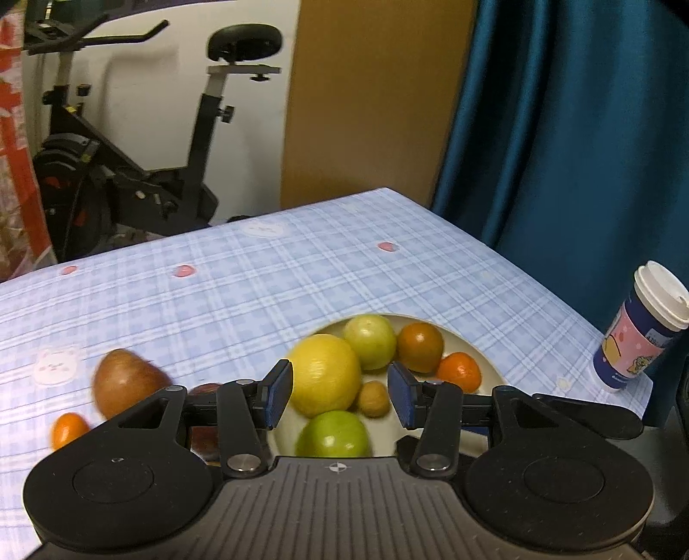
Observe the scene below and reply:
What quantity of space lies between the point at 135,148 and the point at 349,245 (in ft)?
3.708

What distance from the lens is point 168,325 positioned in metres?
0.279

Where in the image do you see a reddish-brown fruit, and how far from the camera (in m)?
[125,381], 0.165 m

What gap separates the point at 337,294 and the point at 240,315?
105mm

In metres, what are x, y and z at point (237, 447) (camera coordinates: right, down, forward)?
(-0.023, 0.036, 0.065)

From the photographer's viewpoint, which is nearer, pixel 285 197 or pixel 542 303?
pixel 542 303

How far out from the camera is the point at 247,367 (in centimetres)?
25.8

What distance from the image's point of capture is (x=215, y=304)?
0.309m

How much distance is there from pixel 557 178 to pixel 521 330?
25.8 cm

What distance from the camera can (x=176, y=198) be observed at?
0.903 metres

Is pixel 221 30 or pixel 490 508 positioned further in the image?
pixel 221 30

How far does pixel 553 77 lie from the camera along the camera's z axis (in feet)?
1.067

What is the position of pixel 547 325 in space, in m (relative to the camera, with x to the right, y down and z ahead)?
(0.267, 0.043, 0.349)

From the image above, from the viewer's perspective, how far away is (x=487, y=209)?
0.588 meters

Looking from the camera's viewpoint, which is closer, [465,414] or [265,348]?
[465,414]

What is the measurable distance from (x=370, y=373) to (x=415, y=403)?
0.161 metres

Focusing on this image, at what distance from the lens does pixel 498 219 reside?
55.6 cm

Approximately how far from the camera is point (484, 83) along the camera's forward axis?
0.478 metres
